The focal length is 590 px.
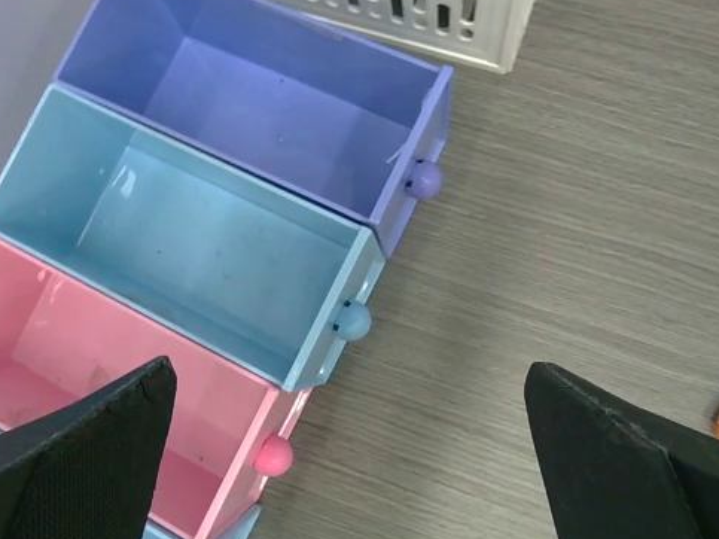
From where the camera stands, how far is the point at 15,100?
1.059ft

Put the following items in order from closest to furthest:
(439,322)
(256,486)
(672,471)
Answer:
1. (672,471)
2. (256,486)
3. (439,322)

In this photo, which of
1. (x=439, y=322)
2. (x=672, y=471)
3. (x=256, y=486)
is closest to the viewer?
(x=672, y=471)

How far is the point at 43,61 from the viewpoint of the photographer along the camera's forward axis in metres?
0.335

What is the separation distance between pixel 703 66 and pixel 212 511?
12.75 inches

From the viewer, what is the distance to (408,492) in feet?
0.964

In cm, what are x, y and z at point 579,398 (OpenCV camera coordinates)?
(4.4, 2.6, 11.5)

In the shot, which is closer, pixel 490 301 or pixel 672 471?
pixel 672 471

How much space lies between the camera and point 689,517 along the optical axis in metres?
0.077

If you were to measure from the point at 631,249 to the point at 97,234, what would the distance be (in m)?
0.291

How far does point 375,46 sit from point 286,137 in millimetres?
89

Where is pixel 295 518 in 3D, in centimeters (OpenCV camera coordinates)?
(-3.3, 13.1, 29.9)

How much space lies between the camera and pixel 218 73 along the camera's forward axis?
0.340 m

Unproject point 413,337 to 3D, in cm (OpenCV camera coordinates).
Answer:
(2.8, 3.6, 30.5)

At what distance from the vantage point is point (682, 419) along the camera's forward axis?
28.2cm

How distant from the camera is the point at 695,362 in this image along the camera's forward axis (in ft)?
0.936

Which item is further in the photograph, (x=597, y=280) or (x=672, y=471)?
(x=597, y=280)

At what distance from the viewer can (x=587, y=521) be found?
0.360ft

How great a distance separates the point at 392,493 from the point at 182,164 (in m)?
0.203

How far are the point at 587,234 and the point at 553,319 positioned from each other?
0.048 metres

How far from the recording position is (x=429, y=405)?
0.981 feet

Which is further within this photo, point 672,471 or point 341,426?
point 341,426

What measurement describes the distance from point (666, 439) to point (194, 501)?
0.227 meters
